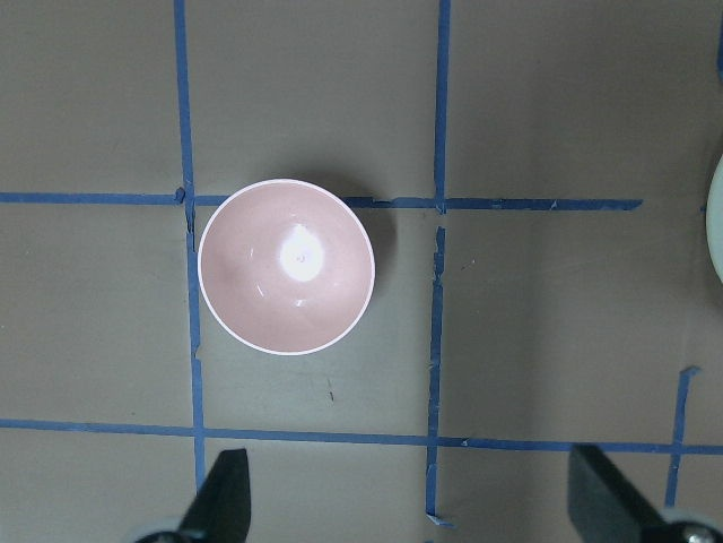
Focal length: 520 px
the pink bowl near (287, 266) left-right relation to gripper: left
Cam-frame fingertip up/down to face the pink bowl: up
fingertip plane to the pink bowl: 344 mm
